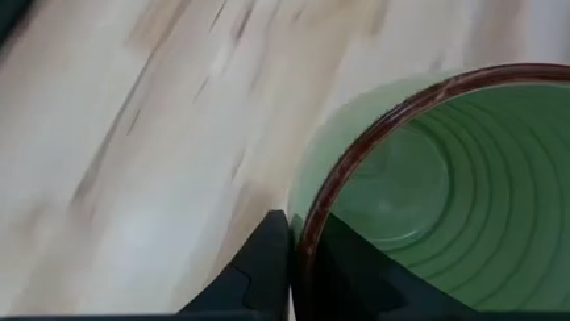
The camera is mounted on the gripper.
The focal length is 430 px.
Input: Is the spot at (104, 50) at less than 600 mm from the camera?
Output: yes
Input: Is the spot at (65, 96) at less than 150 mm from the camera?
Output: no
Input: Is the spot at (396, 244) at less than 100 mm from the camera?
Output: no
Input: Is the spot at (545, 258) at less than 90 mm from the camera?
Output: no
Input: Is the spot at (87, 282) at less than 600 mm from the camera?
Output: yes
